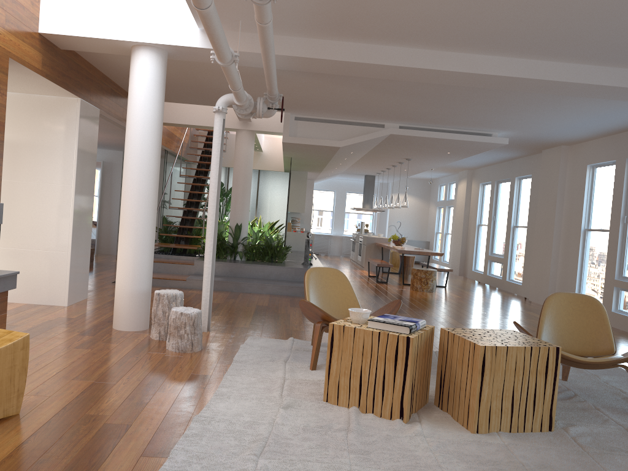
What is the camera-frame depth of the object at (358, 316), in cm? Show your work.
Edges: (349, 311), (371, 311)
Physical span across the view ~ 14.6 cm
Span in the image = 371 - 349 = 22 px
Focal length ~ 540 px
Distance = focal length * physical span / span in the image = 540 * 14.6 / 22 = 358.4 cm
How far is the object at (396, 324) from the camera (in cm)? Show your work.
Edges: (368, 318), (423, 327)
Physical span across the view ~ 35.1 cm
Span in the image = sqrt((423 - 368)**2 + (327 - 318)**2) = 56 px
Distance = focal length * physical span / span in the image = 540 * 35.1 / 56 = 338.5 cm
